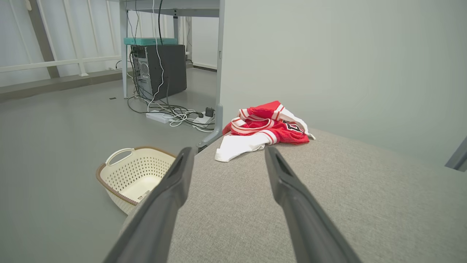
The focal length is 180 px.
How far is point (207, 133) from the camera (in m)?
1.220
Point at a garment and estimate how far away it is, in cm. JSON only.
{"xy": [266, 124], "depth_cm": 41.4}
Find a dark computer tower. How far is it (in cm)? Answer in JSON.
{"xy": [148, 70], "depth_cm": 148.9}
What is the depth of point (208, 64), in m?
3.483
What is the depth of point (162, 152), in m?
0.737
